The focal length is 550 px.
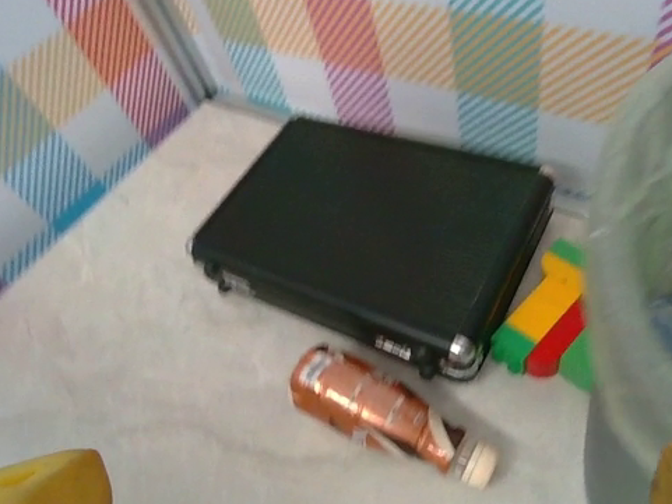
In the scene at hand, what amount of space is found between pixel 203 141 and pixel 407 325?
17.44 inches

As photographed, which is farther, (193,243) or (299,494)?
(193,243)

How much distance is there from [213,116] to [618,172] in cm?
65.6

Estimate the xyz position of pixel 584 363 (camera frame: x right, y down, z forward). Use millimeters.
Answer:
(189, 85, 402)

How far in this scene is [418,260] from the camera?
0.453 m

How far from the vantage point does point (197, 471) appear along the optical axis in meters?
0.462

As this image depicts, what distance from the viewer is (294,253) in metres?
0.493

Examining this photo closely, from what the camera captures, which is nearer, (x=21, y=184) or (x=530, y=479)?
(x=530, y=479)

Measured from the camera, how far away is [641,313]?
15.2cm

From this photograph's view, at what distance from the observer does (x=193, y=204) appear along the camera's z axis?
66.8 cm

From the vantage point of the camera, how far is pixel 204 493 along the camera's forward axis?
1.473 feet

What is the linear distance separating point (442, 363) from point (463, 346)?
0.093 ft

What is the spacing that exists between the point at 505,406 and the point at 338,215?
0.721 feet

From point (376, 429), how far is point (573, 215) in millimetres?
294

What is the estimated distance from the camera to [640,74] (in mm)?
420

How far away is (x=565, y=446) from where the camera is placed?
1.298ft

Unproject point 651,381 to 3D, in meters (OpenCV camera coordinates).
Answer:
(0.085, 0.035, 0.141)

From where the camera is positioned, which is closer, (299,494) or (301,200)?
(299,494)

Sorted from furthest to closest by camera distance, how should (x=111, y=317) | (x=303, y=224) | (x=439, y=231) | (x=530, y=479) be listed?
1. (x=111, y=317)
2. (x=303, y=224)
3. (x=439, y=231)
4. (x=530, y=479)

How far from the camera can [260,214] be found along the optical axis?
53.4cm

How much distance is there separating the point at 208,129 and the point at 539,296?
0.504m

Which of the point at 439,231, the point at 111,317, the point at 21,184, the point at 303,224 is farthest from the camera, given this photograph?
the point at 21,184

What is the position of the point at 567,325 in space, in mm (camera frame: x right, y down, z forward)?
(183, 58, 419)
